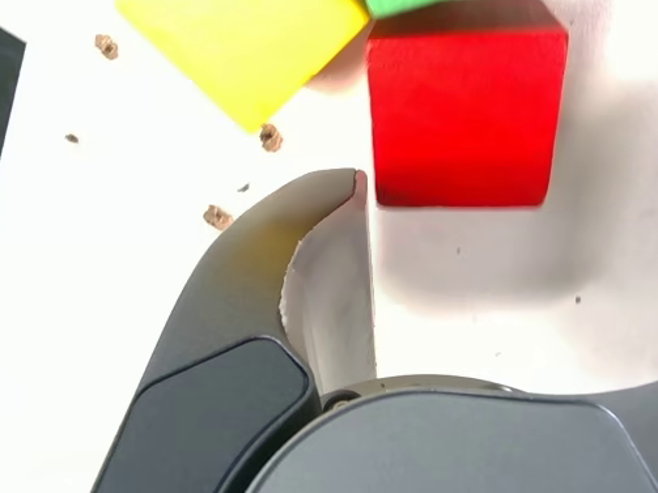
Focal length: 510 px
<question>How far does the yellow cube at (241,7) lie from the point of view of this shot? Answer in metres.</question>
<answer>0.103 metres</answer>
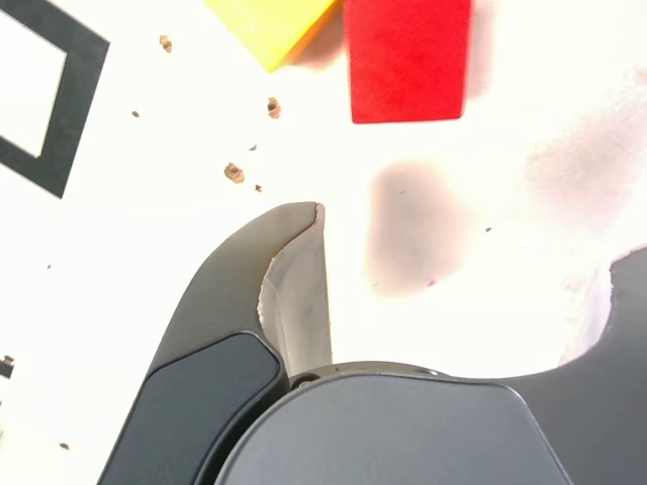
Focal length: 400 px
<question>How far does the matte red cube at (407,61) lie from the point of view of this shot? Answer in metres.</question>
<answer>0.130 metres</answer>
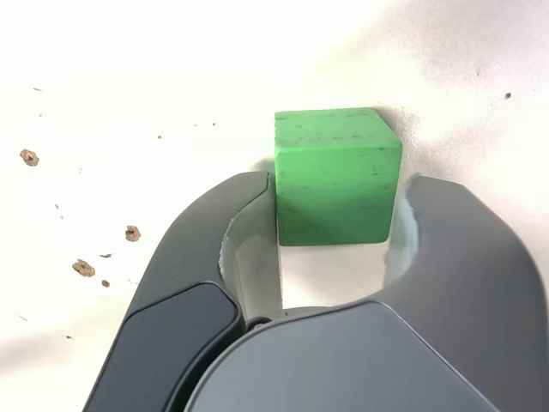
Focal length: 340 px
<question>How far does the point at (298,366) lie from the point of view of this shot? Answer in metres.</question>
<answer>0.053 metres</answer>
